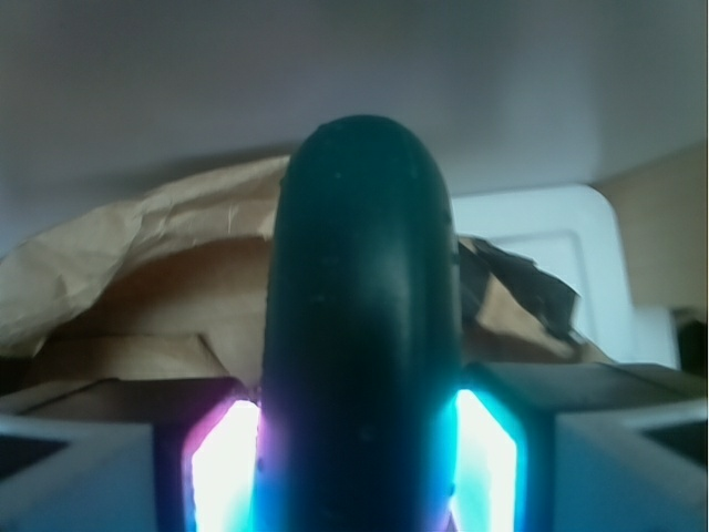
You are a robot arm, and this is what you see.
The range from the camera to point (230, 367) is 19 cm.
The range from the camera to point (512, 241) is 21 cm.
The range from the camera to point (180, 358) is 18 cm.
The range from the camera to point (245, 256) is 18 cm.
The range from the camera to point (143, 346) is 18 cm.
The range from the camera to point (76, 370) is 18 cm.
